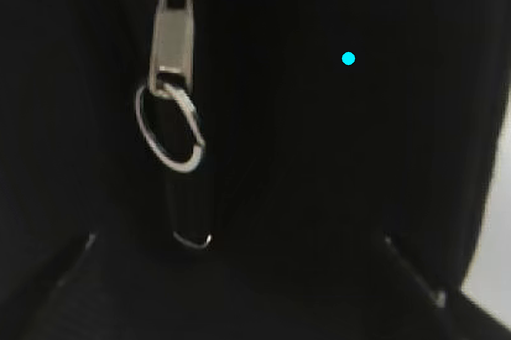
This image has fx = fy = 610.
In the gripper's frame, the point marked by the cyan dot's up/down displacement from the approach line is 0.039 meters up.
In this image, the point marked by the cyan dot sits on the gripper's right.
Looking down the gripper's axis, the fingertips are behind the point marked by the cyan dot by 0.023 meters.
